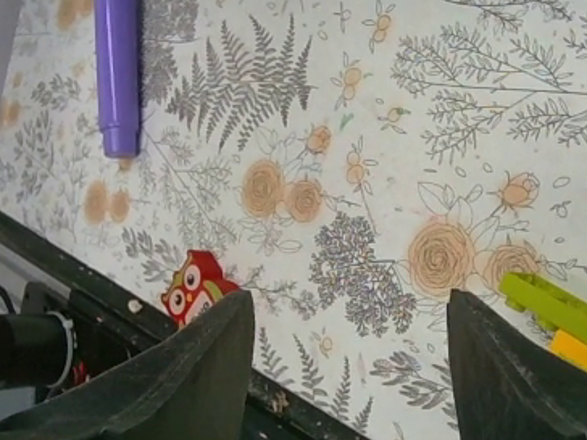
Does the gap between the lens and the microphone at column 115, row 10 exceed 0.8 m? no
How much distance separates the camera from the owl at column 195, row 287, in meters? about 0.438 m
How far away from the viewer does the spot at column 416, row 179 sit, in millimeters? about 344 mm
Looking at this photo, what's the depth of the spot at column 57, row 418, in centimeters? about 7.7 cm
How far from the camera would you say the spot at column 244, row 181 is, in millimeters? about 443 mm
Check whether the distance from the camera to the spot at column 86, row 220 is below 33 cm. no
